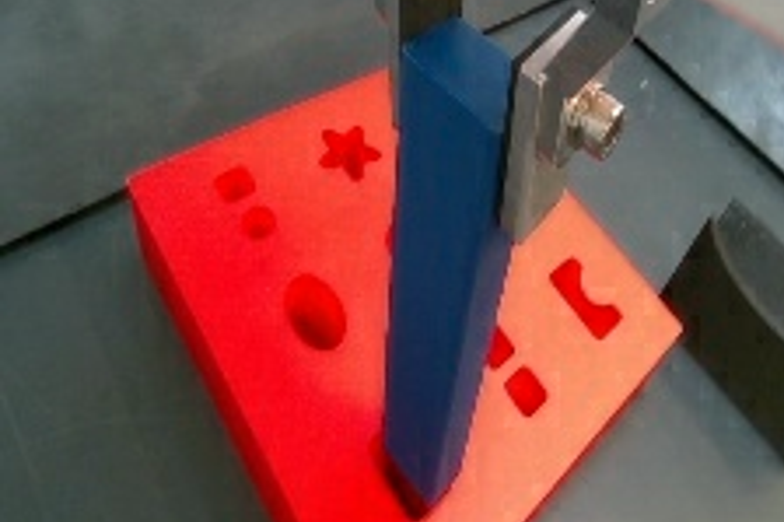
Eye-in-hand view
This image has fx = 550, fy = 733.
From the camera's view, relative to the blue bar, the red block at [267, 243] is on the left.
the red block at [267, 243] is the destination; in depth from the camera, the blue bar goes farther
